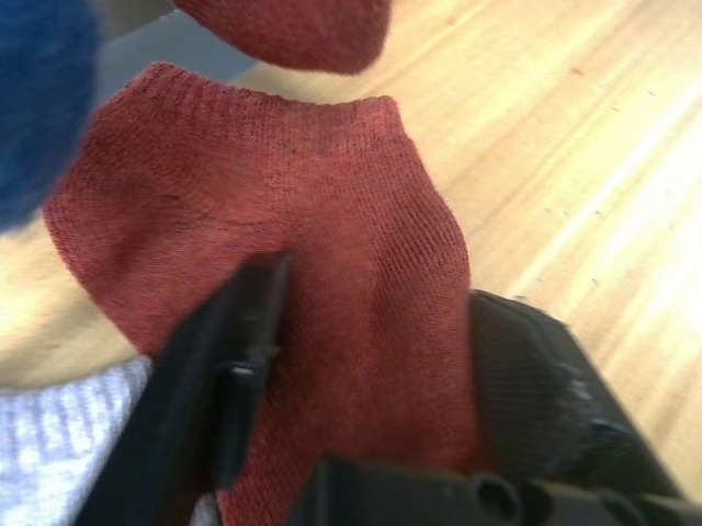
Looking through the camera, point [398, 324] is about 9 cm away.
When point [384, 259] and point [635, 258] are compared by distance to the camera, the closer is point [384, 259].
Point [398, 324] lies at a distance from point [635, 258] of about 9 cm.
